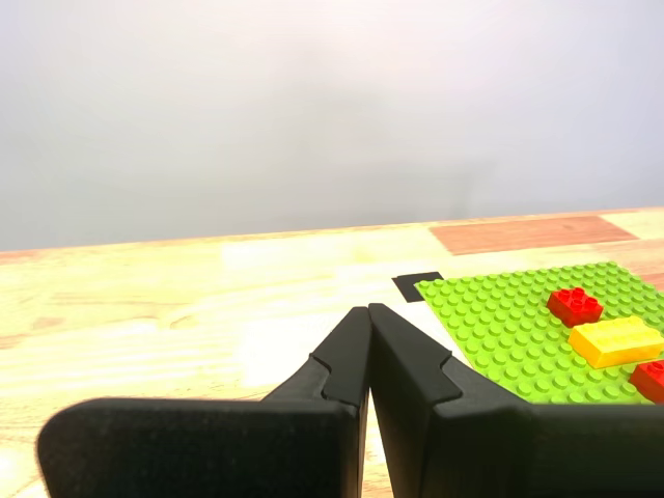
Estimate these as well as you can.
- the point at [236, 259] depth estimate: 0.458 metres
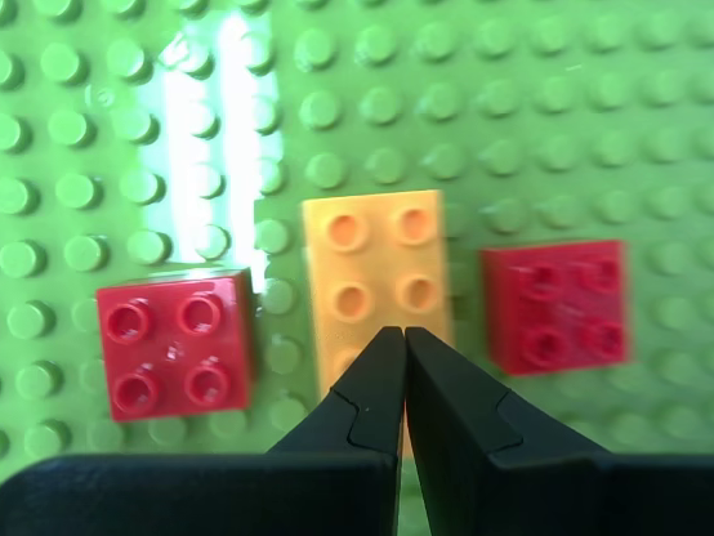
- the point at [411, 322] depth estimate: 0.121 metres
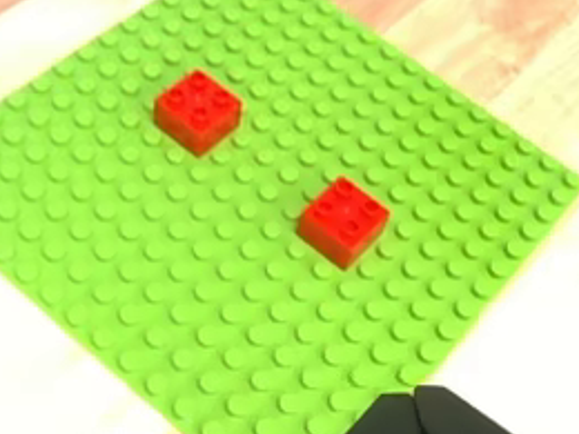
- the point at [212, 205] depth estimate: 0.437 metres
